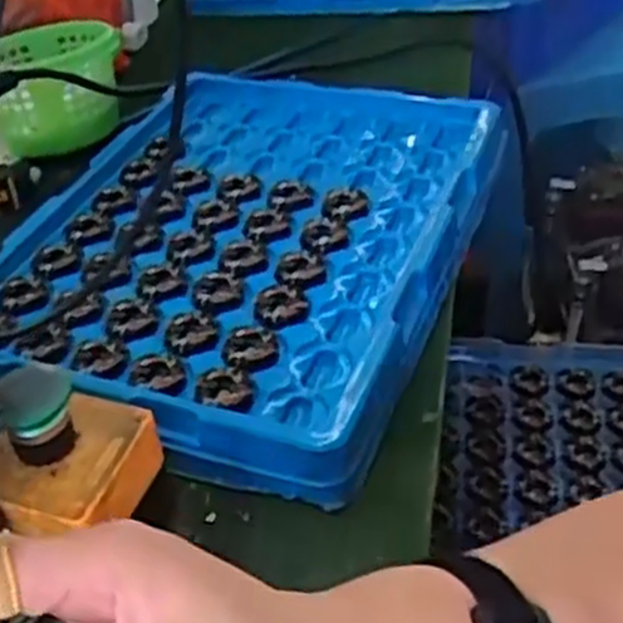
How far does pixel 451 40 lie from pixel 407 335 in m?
0.485

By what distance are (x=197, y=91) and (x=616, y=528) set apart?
50.3 centimetres

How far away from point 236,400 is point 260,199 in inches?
7.36

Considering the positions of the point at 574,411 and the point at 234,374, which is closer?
the point at 234,374

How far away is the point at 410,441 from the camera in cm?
50.8

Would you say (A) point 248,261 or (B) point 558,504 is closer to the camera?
(A) point 248,261

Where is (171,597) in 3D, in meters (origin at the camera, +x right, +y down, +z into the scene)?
(-0.039, 0.079, 0.261)

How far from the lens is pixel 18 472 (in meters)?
0.415

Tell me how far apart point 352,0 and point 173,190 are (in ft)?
1.376

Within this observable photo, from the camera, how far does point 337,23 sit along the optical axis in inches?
38.46

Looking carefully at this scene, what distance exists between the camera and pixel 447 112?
717mm

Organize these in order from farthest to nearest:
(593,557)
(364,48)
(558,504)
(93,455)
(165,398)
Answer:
1. (364,48)
2. (558,504)
3. (165,398)
4. (93,455)
5. (593,557)

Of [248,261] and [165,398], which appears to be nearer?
[165,398]

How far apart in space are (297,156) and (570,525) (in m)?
0.379

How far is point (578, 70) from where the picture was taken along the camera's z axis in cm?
148.5

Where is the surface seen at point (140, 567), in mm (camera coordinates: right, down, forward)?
(-48, 71, 263)

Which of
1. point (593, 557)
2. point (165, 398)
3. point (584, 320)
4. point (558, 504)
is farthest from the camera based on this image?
point (584, 320)

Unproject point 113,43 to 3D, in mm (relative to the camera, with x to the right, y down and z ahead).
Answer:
(-162, -220, 752)

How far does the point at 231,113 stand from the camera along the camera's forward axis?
0.751m

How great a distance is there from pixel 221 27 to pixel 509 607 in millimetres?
811

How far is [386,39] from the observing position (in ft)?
3.012

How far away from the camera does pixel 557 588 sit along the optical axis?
1.214ft

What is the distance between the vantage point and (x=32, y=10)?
2.697 feet
